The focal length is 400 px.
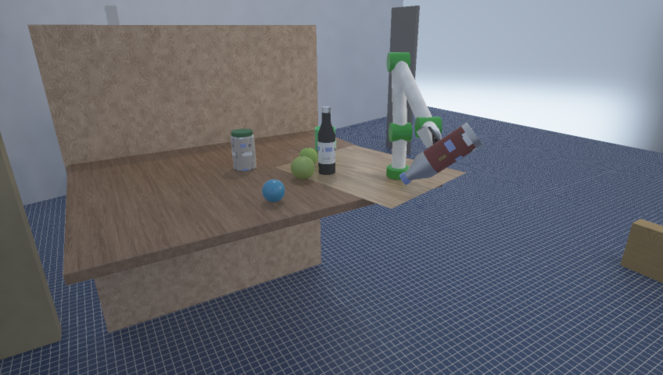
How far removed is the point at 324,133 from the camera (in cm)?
134.3

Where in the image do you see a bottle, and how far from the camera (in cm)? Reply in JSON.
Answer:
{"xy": [326, 144], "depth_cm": 135.2}

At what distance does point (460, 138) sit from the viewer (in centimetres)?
89.6

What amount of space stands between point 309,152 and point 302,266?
39.57 inches

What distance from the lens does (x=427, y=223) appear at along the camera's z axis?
2826mm

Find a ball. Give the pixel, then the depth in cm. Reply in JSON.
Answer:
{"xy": [273, 191], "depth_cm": 113.5}

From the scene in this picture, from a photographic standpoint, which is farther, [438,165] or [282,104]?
[282,104]

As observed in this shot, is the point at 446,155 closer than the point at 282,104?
Yes

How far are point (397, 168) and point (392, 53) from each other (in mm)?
373

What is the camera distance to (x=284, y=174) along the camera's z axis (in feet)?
4.60

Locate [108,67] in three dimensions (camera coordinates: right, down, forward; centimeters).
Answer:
(-83.7, -45.0, 150.2)

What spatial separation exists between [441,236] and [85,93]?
211.2 cm

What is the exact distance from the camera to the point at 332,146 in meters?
1.36

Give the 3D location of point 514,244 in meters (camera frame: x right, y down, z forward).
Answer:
(1.151, 0.362, 2.526)

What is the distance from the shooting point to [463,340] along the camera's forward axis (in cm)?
175.0

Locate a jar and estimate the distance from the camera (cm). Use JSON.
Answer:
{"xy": [243, 150], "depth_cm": 140.3}

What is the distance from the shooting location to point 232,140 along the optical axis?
1400 millimetres

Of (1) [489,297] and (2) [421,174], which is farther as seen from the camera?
(1) [489,297]

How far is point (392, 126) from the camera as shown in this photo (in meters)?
1.29

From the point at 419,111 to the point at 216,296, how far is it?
1.44 meters
